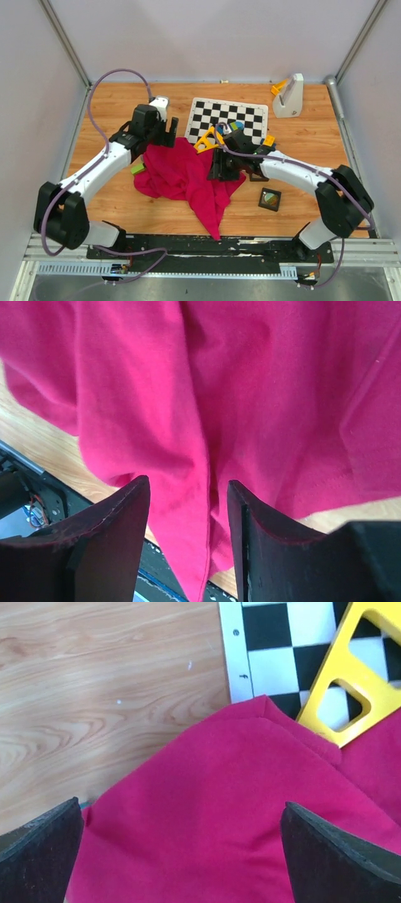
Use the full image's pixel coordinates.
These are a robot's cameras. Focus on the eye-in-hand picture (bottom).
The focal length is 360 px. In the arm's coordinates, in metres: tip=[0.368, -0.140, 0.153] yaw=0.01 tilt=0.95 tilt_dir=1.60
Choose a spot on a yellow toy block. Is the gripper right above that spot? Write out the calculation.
Yellow toy block: pixel (373, 655)
Spot straight below the gripper: (183, 800)
Gap right in the image ≈ 0.150 m
Gap up in the image ≈ 0.118 m
Image right, in the arm's axes = (cos(yaw), sin(yaw)) = (cos(0.01), sin(0.01)) = (1.000, 0.010)
Image up, in the arm's axes = (-sin(yaw), cos(yaw)) = (-0.010, 1.000)
Move = gap right × image right + gap up × image up = 0.150 × (1.000, 0.010) + 0.118 × (-0.010, 1.000) = (0.149, 0.119) m
New position = tip + move = (0.368, -0.140) + (0.149, 0.119) = (0.517, -0.021) m
Distance to move = √(0.149² + 0.119²) = 0.191 m
Lined up (within 0.02 m)? 0.191 ≥ 0.02, so no
